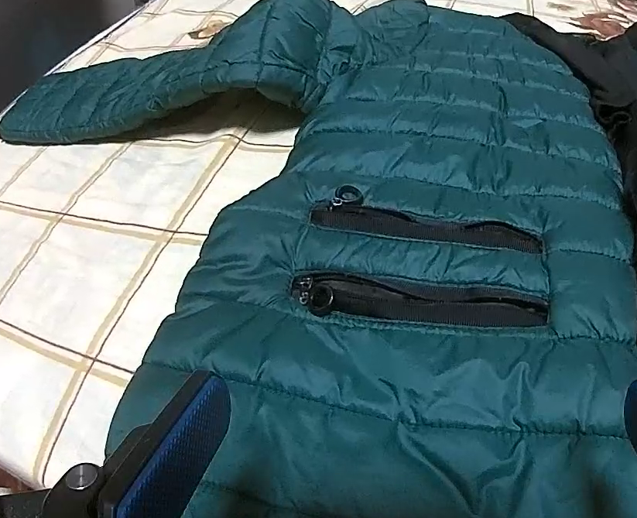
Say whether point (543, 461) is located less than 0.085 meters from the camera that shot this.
no

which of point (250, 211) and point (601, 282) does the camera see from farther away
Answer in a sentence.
That would be point (250, 211).

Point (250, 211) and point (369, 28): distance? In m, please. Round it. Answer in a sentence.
That's roughly 0.29 meters.

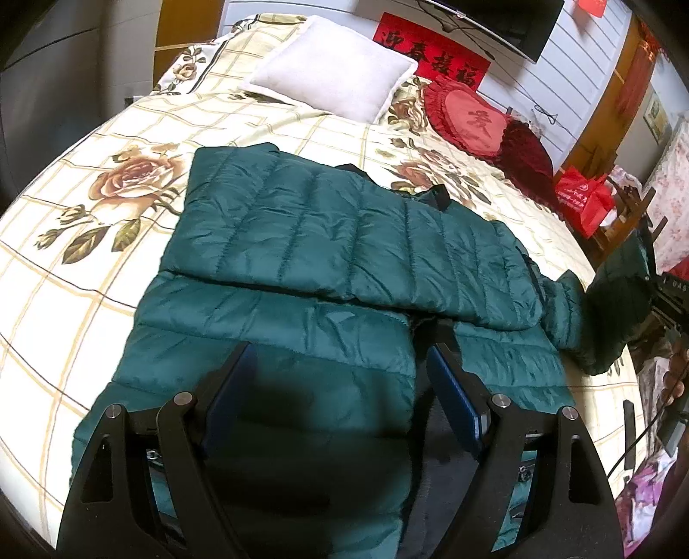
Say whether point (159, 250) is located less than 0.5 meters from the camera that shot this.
yes

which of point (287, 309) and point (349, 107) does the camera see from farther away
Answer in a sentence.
That would be point (349, 107).

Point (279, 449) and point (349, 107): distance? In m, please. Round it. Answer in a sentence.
That's roughly 0.73 meters.

